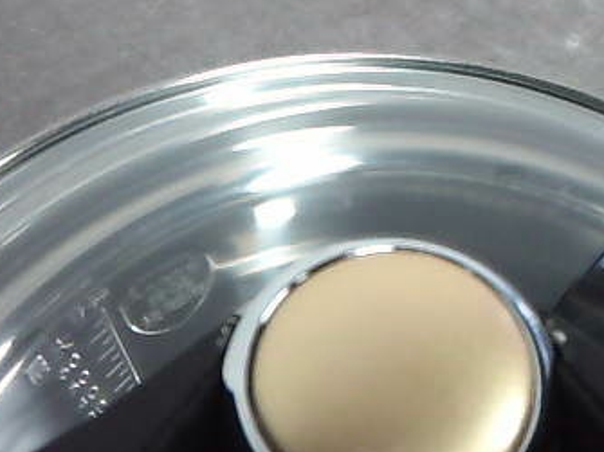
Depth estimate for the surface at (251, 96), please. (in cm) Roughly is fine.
18 cm

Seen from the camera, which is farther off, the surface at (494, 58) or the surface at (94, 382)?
the surface at (494, 58)

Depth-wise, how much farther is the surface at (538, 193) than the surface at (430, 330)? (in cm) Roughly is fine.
6 cm

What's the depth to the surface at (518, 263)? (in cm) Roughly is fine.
16 cm

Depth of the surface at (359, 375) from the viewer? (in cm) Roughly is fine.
10 cm

